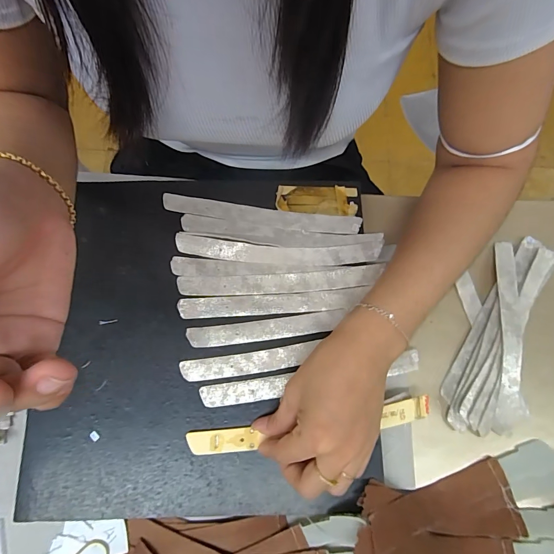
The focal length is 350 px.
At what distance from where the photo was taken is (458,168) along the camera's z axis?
31.0 cm

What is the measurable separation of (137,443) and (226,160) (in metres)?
0.29

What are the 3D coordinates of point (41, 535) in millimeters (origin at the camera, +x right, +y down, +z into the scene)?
(-194, 214, 290)

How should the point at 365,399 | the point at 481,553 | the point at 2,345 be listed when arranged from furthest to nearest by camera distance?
the point at 481,553 > the point at 365,399 > the point at 2,345

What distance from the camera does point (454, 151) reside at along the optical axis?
0.992 feet

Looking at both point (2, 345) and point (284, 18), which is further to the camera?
point (284, 18)

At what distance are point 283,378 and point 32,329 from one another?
0.20 meters

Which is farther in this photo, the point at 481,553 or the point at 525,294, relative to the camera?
the point at 525,294

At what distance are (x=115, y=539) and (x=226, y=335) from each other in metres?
0.19

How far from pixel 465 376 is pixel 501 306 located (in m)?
0.08

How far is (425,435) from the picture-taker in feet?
1.05

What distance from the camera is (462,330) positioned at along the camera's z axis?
1.151 ft

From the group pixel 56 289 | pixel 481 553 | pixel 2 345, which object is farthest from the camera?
pixel 481 553

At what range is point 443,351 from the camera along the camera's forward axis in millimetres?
348

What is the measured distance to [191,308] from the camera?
0.33 metres

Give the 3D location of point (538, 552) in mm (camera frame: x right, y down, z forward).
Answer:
(221, 233, 294)

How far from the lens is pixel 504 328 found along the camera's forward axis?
331mm

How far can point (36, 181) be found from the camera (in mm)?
206

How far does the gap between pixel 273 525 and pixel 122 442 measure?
0.14 meters

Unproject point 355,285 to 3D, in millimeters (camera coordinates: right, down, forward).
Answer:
(75, 9, 334)

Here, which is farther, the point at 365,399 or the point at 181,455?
the point at 181,455

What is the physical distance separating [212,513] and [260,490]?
43 millimetres

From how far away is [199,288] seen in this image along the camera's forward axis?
334 millimetres
